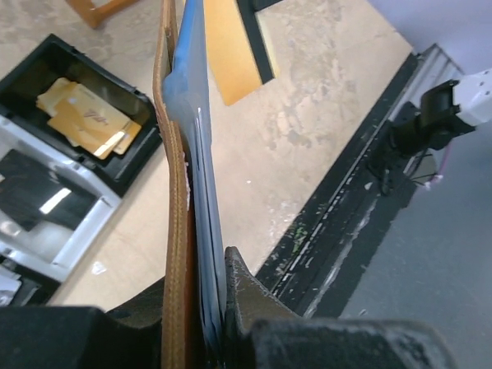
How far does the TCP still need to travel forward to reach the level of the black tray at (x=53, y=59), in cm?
roughly 33 centimeters
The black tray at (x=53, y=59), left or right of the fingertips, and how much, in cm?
22 centimeters left
